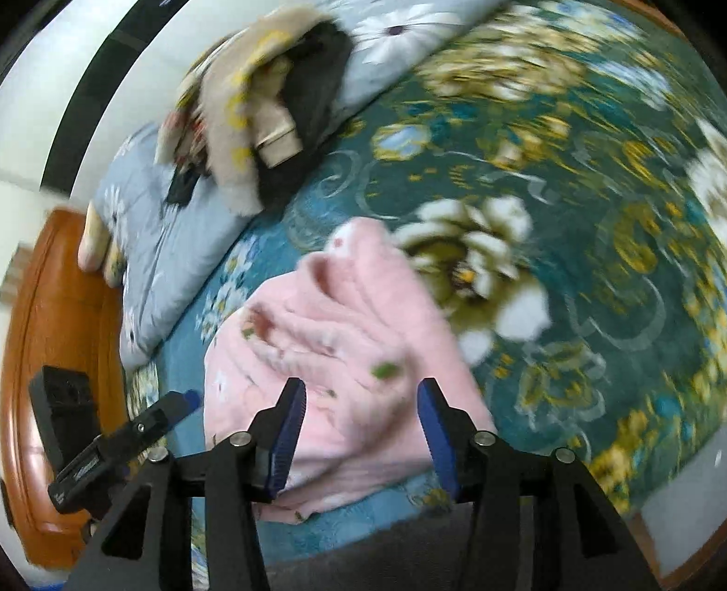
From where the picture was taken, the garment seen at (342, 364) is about 0.20 m away.
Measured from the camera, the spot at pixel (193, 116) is 0.37 m away.
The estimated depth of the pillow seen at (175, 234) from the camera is 0.58 m.
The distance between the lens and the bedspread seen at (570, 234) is 0.20 m.
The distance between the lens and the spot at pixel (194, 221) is 0.53 m.
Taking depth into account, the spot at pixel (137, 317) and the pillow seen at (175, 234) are 0.25 m apart.
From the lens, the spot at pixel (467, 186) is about 0.26 m away.
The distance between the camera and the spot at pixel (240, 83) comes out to 0.27 m.
